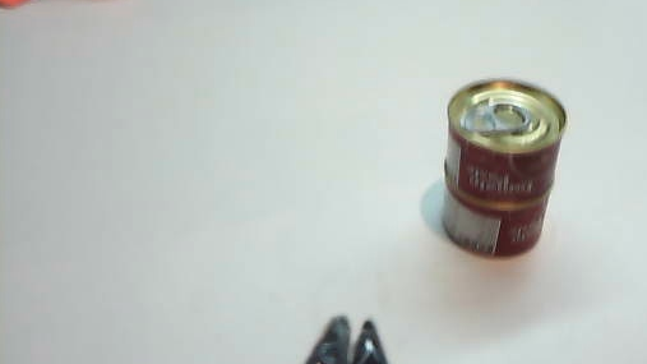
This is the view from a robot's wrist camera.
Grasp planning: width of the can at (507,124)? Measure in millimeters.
48

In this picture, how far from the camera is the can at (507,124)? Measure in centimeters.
26.0

